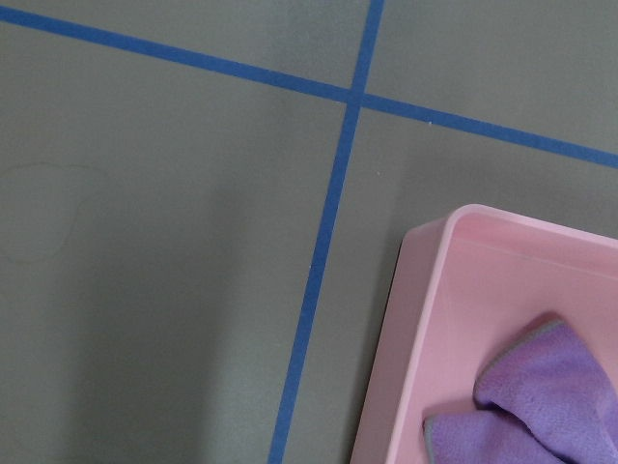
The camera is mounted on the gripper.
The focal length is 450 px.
<question>the depth at the surface at (71,406) in mm? Just the number.</question>
<answer>303</answer>
<question>Along the viewing direction, how far away is the surface at (502,271) in mm? Just the number.</question>
<answer>322</answer>
<question>What depth would a depth sensor at the camera report for the surface at (477,324) in mm? Just the number.</question>
<answer>321</answer>
<question>How distant is the surface at (248,152) from the surface at (579,80) in mm? Just the number.</question>
<answer>250</answer>
<question>Find the depth of the surface at (353,305). In mm, please. Just the number.</question>
<answer>317</answer>
<question>Tell me how far into the scene the surface at (463,328) sits, measured from the camera. In mm, please. Just the number.</question>
<answer>321</answer>
